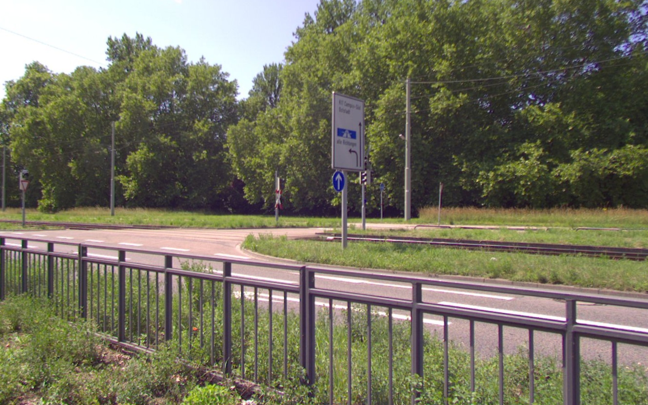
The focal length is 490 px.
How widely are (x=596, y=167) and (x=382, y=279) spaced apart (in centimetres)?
3400

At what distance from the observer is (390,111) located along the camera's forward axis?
42554mm

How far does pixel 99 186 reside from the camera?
2468 inches

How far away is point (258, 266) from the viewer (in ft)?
42.1

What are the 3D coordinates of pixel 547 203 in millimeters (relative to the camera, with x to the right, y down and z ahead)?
(17546, 108, 40687)

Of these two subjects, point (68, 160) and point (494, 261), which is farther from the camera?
point (68, 160)

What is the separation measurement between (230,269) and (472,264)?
5.73m

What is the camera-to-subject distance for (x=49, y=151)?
209 ft

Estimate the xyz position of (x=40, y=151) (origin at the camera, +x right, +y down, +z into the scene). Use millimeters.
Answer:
(-39350, -6919, 63775)

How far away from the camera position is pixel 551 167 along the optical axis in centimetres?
4044

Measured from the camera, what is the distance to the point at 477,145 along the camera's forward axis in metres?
42.5

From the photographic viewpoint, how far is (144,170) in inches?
2317

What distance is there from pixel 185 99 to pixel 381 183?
42586 millimetres

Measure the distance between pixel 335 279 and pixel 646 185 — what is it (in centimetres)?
3704

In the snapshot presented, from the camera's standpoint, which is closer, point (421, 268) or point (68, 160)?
point (421, 268)

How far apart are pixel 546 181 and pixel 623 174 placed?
5195 mm

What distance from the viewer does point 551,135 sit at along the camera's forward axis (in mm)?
40829

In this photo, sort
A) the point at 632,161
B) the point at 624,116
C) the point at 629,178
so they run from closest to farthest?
1. the point at 632,161
2. the point at 624,116
3. the point at 629,178

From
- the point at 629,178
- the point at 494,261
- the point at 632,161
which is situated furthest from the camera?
the point at 629,178

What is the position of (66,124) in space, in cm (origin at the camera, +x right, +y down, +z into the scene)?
(-3477, -1019, 6218)

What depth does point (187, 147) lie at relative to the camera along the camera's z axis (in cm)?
6256

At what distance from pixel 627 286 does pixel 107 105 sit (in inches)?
3086

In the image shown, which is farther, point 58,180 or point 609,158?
point 58,180
